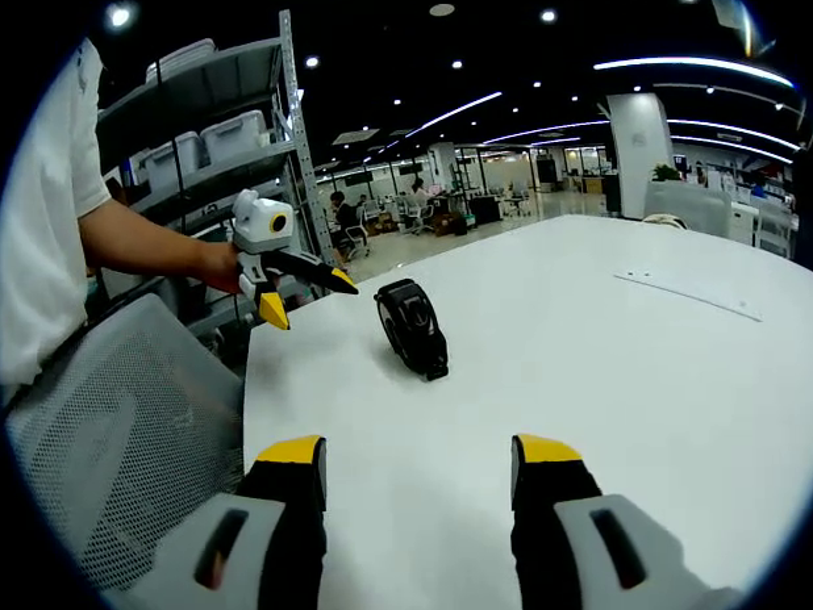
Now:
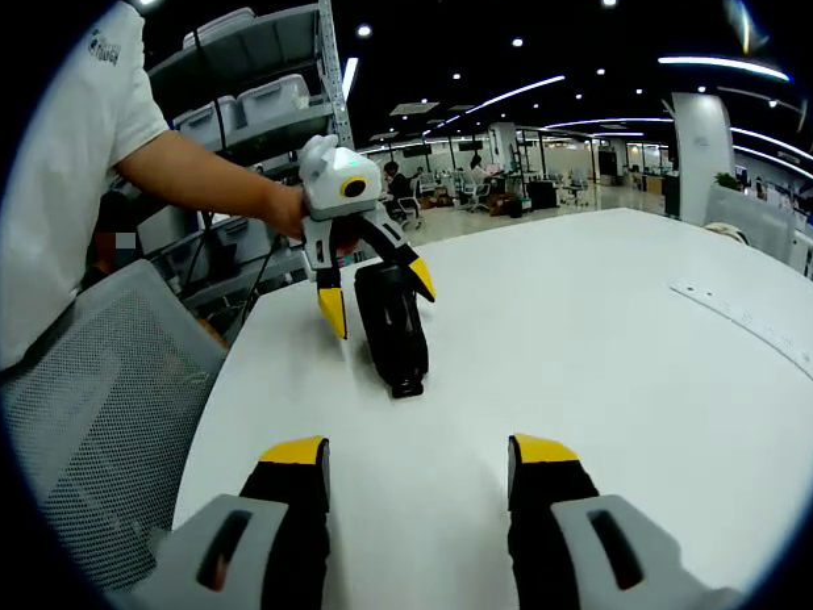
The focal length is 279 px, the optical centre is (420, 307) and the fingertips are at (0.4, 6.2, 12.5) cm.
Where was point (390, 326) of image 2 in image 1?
[420, 327]
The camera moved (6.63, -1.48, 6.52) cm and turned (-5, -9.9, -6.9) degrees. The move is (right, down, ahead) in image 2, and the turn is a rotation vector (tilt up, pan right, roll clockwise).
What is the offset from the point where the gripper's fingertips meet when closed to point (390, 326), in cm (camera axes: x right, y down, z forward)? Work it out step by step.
Same point in image 1: (420, 327)
Lens distortion: small
Without the rotation = (420, 327) rotated by (5, 9.9, 6.9) degrees = (468, 306)
Disparity in x = 468 - 390 = 78 px
Pixels from centre = 468 - 420 = 48 px
Depth = (focal length * move right - pixels from centre * move ahead) / disparity = (279 * 6.63 - 48 * 6.52) / 78 = (1849.77 - 312.96) / 78 = 1536.81 / 78 = 19.7 cm
Right of the camera = (x - centre x) * depth / focal length = (390 - 420) * 19.7 / 279 = -2.1 cm
Down from the camera = (y - centre y) * depth / focal length = (326 - 307) * 19.7 / 279 = 1.3 cm
Offset = (right, down, depth) - fingertips = (-2.1, 1.3, 19.7) - (0.4, 6.2, 12.5) = (-2.5, -4.9, 7.2) cm
Is that point where the fingertips would close? no
